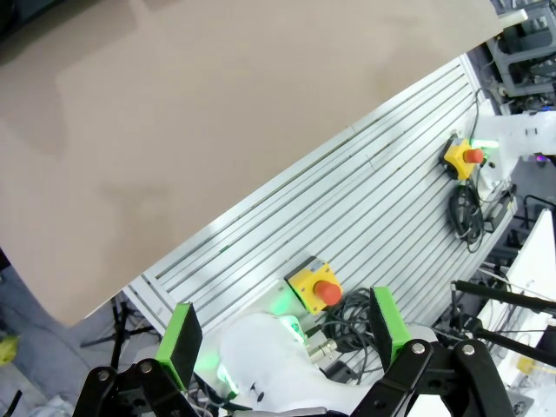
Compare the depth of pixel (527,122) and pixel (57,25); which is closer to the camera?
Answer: pixel (57,25)
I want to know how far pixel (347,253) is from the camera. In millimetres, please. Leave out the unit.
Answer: 642
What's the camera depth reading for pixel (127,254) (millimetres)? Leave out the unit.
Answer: 353
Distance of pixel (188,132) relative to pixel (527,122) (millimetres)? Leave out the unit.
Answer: 773
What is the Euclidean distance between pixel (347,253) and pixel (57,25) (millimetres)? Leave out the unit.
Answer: 648
